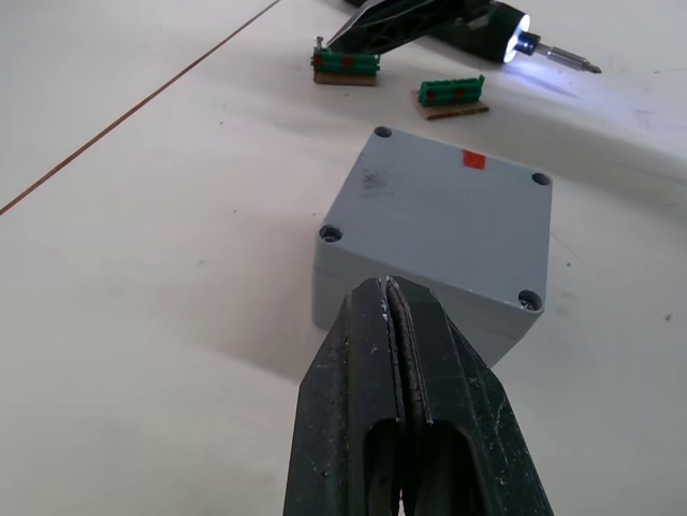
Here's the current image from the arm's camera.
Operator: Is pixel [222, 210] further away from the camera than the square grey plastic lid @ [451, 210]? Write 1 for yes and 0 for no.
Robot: 1
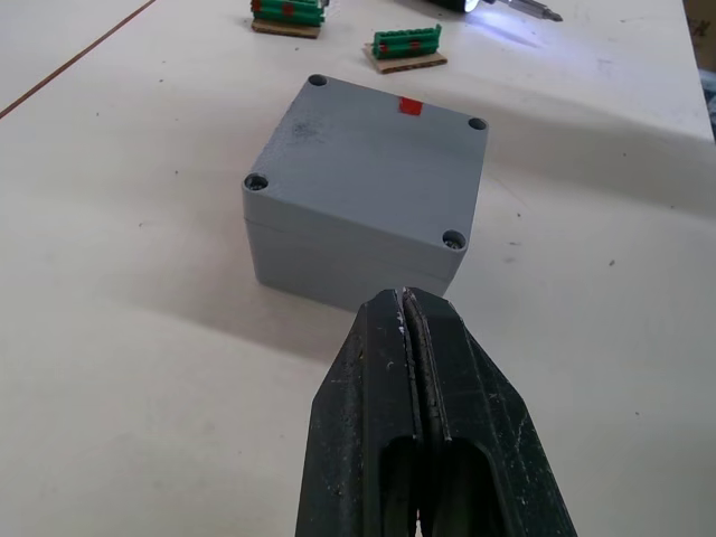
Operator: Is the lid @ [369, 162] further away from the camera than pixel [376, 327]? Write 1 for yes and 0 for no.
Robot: 1
